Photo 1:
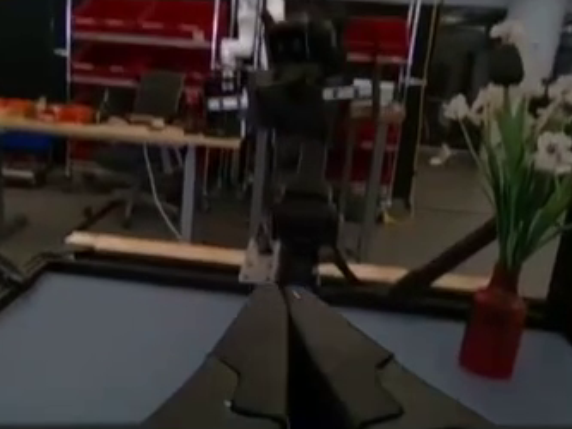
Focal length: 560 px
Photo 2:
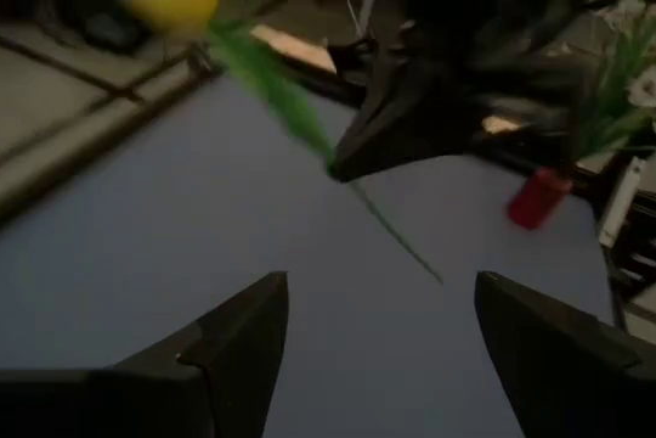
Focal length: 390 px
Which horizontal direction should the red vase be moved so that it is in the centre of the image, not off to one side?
Left
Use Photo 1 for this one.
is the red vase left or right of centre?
Right
